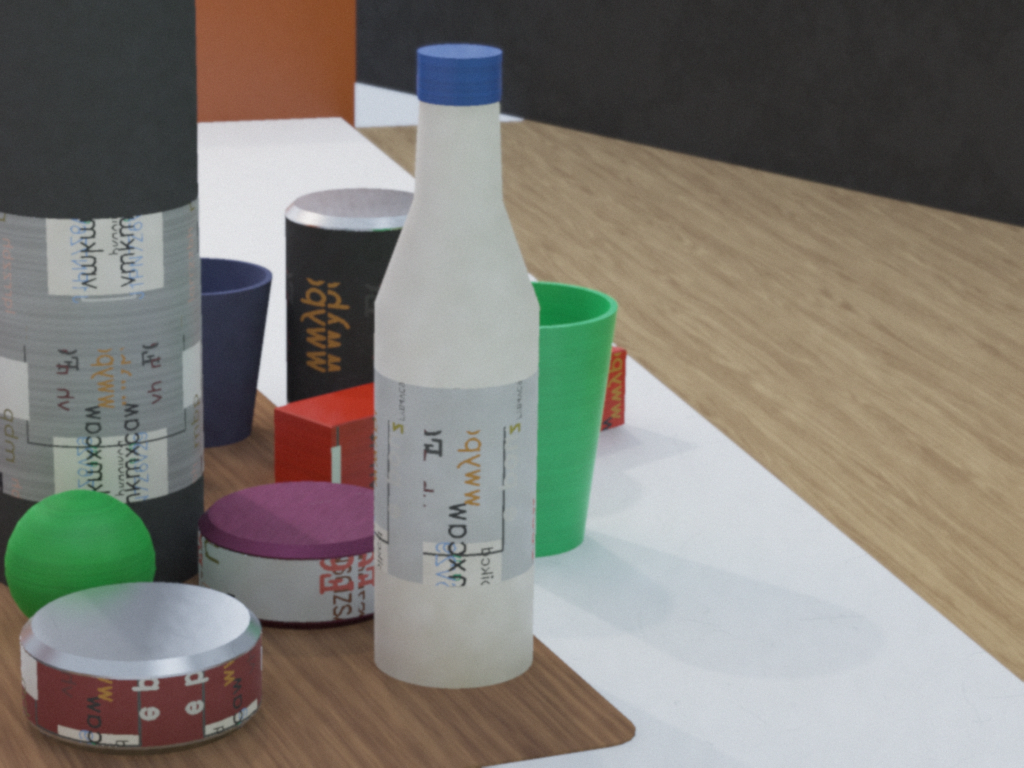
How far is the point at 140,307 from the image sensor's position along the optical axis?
3.471ft

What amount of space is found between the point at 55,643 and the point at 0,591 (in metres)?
0.153

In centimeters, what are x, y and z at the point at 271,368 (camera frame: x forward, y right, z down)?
(141.2, -12.5, -0.8)

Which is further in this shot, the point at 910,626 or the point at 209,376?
the point at 209,376

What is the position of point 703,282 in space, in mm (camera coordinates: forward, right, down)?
(4570, 321, -170)

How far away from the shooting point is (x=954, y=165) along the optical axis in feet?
16.701

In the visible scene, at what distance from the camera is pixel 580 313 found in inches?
45.95

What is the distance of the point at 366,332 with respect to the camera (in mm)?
1263

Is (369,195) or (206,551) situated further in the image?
(369,195)

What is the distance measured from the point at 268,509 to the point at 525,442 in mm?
142

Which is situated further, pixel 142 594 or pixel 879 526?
pixel 879 526

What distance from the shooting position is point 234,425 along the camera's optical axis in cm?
128.0

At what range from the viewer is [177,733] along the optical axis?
939 millimetres

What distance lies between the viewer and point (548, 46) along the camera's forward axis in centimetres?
583.8

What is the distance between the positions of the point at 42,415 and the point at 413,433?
6.72 inches

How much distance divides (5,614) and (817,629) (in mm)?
318

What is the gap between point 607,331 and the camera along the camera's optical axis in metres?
1.126

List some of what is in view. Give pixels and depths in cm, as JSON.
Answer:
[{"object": "bottle", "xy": [455, 401], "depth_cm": 97.2}, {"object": "ball", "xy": [75, 548], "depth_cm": 101.5}]
